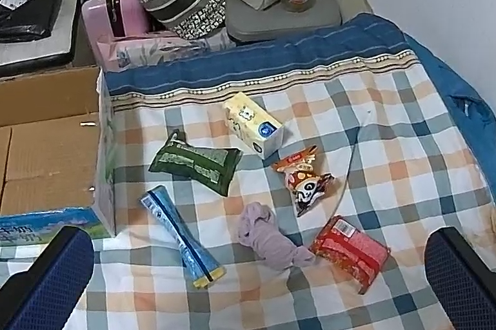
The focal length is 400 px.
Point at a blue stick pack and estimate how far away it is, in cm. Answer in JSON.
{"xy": [183, 237], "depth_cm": 52.0}
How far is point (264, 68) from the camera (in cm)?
74.7
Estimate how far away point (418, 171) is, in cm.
62.1
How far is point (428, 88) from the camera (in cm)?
70.0
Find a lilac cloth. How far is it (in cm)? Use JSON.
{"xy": [272, 237], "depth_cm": 51.8}
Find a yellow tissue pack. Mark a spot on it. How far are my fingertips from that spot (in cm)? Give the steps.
Where the fingertips would meet: at (262, 225), depth ~ 12.9 cm
Yellow tissue pack: at (255, 122), depth ~ 60.3 cm
Ahead = object depth - fingertip depth = 60.3 - 12.9 = 47.4 cm
Right of the fingertips ~ -0.7 cm
Down from the fingertips ~ -2.7 cm
Distance = sqrt(ahead**2 + right**2 + down**2) = sqrt(47.4**2 + (-0.7)**2 + (-2.7)**2) = 47.5 cm
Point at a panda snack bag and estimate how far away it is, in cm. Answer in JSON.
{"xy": [305, 179], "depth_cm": 56.4}
